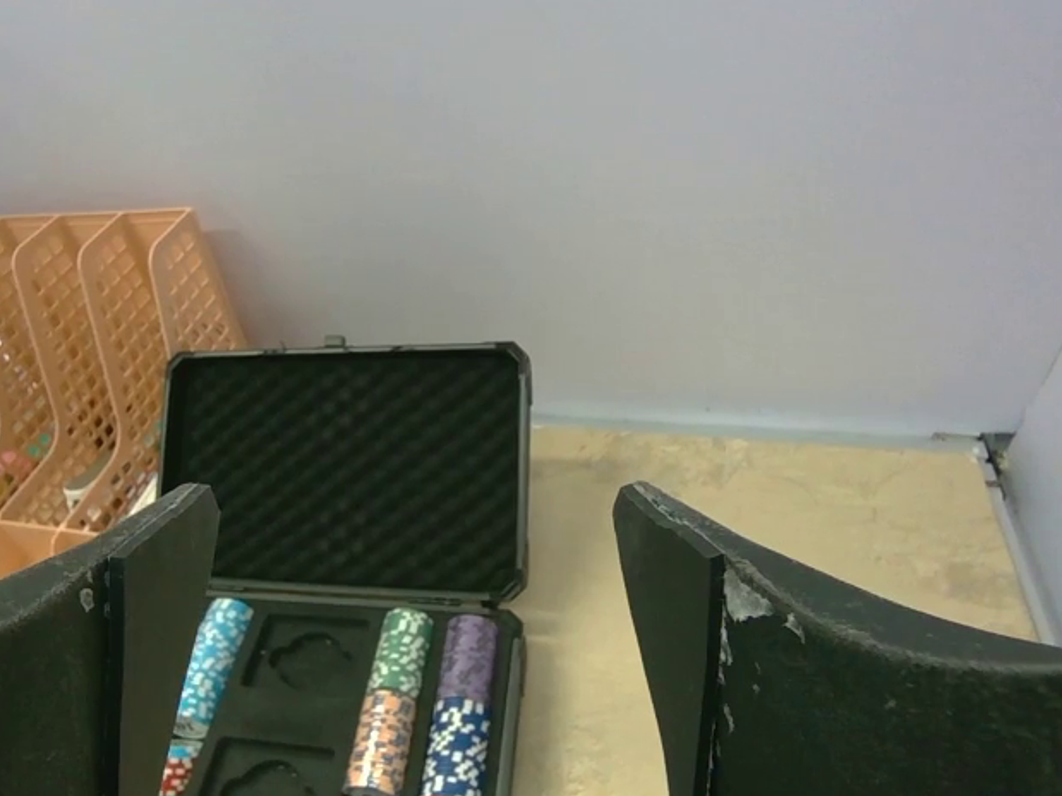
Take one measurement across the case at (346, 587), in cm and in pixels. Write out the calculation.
Physical size ≈ 33.4 cm
Endpoints: (346, 349), (346, 767)
Apparent size = 767 − 349 = 418 px
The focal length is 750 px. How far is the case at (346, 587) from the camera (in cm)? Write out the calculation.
Depth = focal length × physical size / apparent size = 750 × 33.4 / 418 = 59.9 cm
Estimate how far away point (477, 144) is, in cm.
64.3
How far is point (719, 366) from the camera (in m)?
0.730
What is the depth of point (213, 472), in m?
0.679
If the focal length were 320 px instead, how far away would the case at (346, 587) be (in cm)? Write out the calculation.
Depth = focal length × physical size / apparent size = 320 × 33.4 / 418 = 25.6 cm
